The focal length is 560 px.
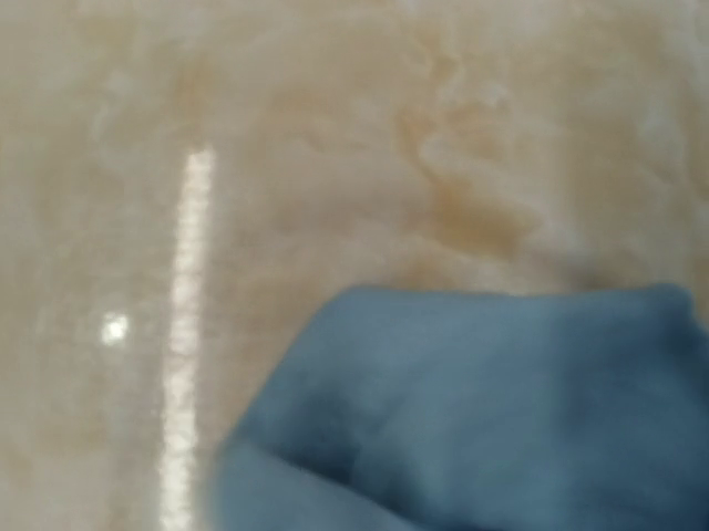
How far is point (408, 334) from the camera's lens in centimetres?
9.7

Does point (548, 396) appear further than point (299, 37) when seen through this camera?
No

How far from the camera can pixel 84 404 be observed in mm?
106

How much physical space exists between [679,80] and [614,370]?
2.48 inches

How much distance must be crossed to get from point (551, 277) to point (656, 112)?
42mm

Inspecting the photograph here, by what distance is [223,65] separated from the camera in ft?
0.380

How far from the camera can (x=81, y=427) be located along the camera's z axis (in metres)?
0.106

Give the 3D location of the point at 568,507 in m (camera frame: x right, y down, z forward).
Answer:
(0.038, 0.042, 0.091)

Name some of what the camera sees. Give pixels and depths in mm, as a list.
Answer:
- clothing (499,398): 94 mm

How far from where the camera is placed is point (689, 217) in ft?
0.332

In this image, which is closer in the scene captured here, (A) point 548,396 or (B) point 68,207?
(A) point 548,396

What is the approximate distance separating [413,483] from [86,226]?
0.083 meters

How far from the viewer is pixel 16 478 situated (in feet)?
0.345

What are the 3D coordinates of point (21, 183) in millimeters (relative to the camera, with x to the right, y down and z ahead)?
(-74, -19, 116)

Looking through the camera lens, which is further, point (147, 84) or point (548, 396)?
point (147, 84)

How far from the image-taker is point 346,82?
111 mm

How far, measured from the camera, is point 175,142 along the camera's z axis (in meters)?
0.114

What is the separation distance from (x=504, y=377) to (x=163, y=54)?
98mm
